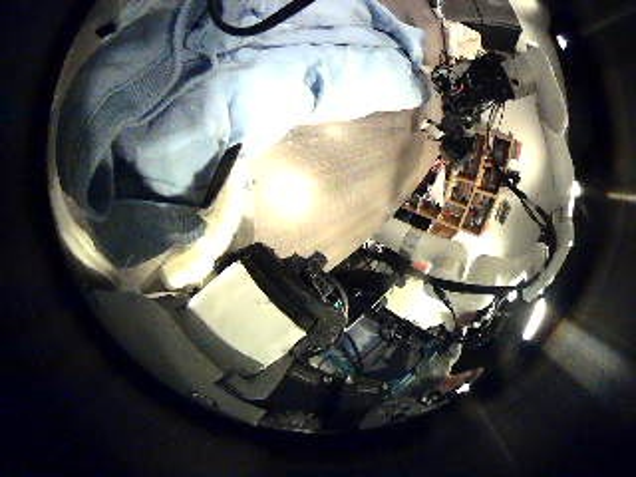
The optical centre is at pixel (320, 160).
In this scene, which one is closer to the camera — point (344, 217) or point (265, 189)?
point (265, 189)

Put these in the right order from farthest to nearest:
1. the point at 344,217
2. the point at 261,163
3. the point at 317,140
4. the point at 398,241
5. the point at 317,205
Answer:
the point at 398,241 > the point at 344,217 > the point at 317,205 > the point at 317,140 > the point at 261,163

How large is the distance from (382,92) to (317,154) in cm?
11.4

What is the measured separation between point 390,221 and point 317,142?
0.414 meters

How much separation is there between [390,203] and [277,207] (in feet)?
0.877

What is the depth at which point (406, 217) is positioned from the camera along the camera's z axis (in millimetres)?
1959

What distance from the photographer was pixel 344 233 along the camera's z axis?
0.220 meters

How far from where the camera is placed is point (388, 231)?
1.335 ft

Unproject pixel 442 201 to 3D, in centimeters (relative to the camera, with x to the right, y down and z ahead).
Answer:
(130.5, 43.8, 129.5)

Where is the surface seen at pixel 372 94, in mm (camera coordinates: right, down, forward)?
(59, -75, 157)

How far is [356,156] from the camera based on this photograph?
0.631 ft

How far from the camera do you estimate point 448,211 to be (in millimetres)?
1871

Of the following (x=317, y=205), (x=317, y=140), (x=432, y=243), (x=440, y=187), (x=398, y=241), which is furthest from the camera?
(x=440, y=187)

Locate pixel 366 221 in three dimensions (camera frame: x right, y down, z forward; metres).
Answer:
(0.084, 0.111, 0.257)

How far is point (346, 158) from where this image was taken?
0.181 metres

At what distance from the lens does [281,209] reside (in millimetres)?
139

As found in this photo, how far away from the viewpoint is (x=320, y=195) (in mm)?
168

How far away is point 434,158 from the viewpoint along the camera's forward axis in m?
0.535

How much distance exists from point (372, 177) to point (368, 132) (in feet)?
0.249

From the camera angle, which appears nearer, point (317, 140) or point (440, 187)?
point (317, 140)

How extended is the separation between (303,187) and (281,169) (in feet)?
0.106

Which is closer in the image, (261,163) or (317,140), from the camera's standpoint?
(261,163)

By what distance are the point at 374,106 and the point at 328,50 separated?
0.083 meters
